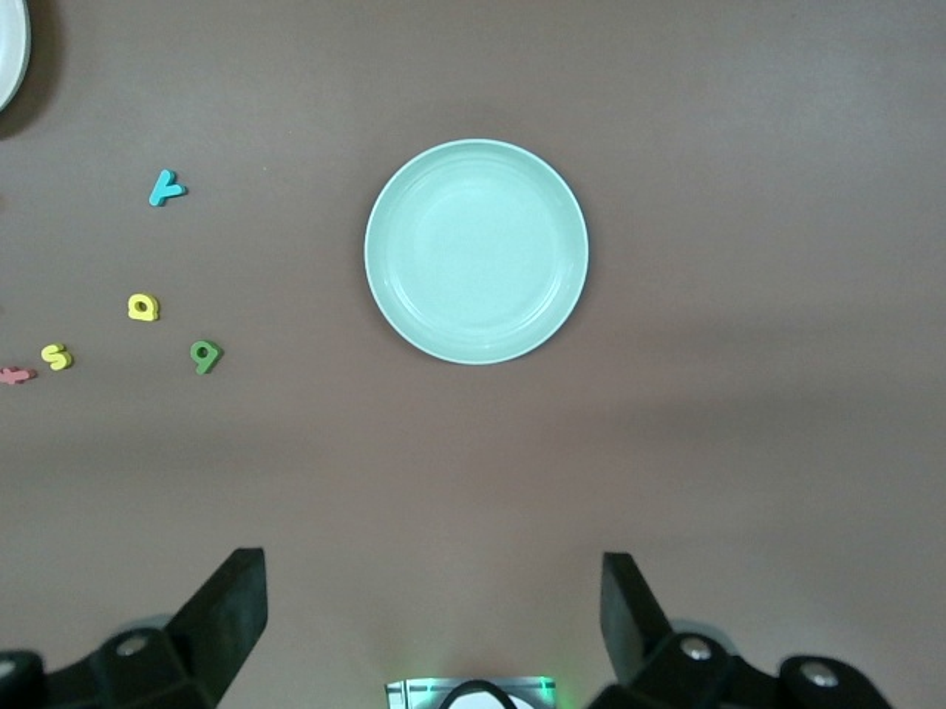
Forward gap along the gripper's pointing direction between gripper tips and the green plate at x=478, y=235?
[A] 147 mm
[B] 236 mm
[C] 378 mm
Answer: [C]
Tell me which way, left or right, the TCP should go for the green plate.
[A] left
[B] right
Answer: [B]
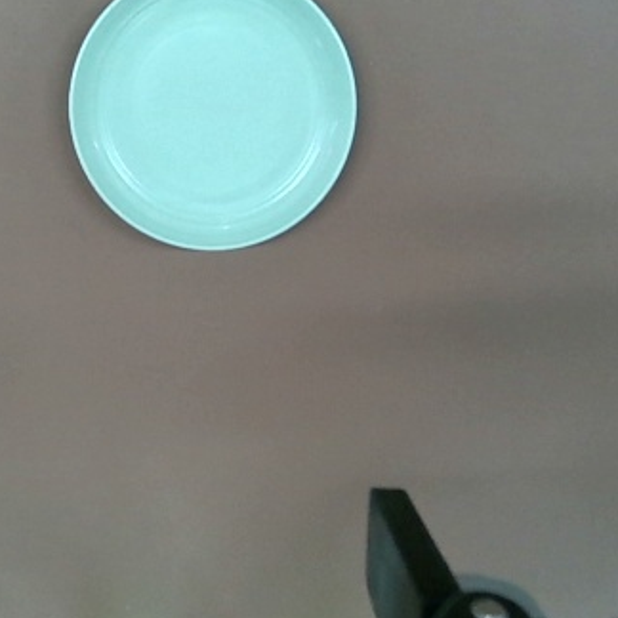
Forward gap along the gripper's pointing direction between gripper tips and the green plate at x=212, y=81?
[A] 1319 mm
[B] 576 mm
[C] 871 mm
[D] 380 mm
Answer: [D]
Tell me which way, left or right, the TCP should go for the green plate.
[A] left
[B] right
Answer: [B]
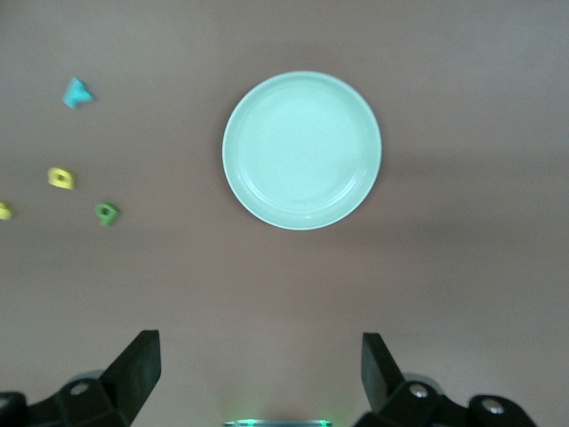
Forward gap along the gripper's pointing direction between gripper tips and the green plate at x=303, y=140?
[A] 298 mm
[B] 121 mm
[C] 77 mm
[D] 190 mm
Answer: [A]
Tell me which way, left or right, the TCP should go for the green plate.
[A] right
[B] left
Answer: [A]
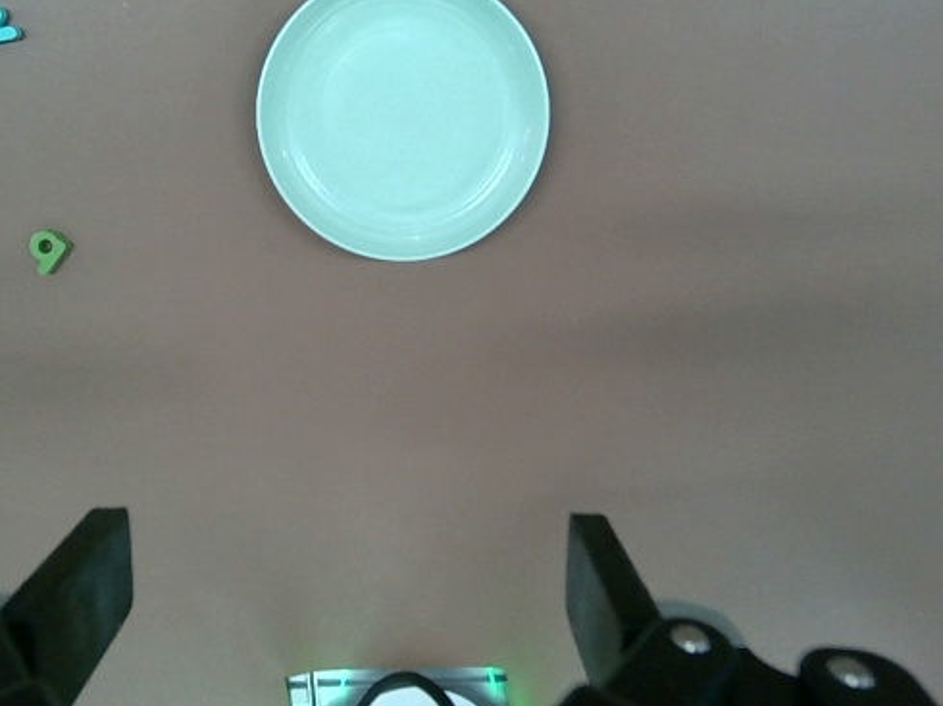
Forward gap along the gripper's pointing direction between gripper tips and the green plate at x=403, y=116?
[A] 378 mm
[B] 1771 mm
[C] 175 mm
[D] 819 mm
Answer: [A]
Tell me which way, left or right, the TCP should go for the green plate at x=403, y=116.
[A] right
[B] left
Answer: [A]
